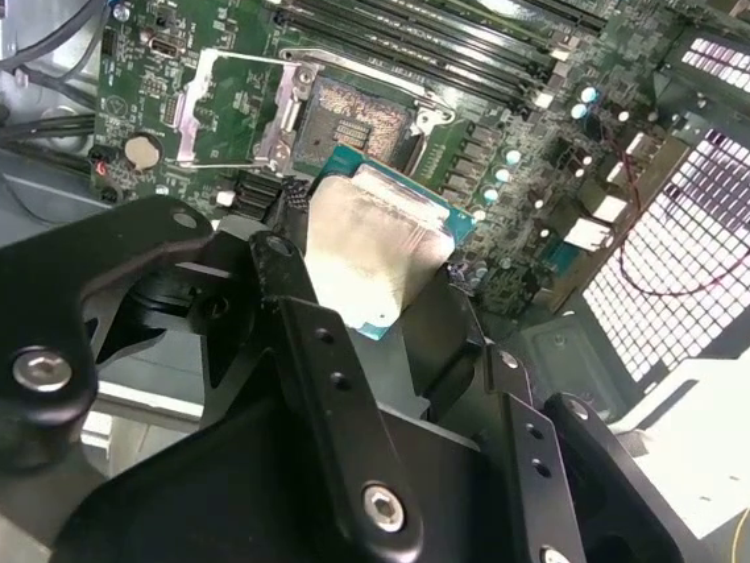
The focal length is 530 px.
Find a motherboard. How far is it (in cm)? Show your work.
Pixel: (501, 86)
Edges: (115, 10), (643, 164)
Size in pixels = sqrt((643 - 115)^2 + (164 - 10)^2) = 550 px
Physical size ≈ 29.7 cm
Depth = focal length * physical size / size in pixels = 530 * 29.7 / 550 = 28.6 cm
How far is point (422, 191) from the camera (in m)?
0.140
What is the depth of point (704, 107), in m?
0.261
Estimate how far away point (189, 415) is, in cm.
22.5
